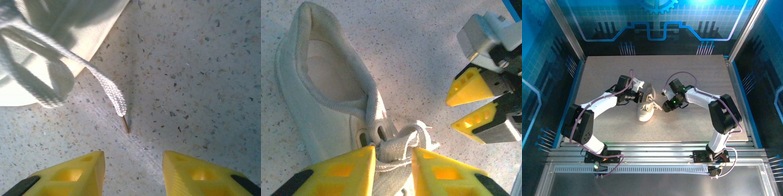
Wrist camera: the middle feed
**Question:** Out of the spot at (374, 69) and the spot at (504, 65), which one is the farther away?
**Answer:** spot at (374, 69)

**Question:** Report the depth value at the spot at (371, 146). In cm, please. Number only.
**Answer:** 8.7

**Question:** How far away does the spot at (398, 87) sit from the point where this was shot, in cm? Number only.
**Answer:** 23.3

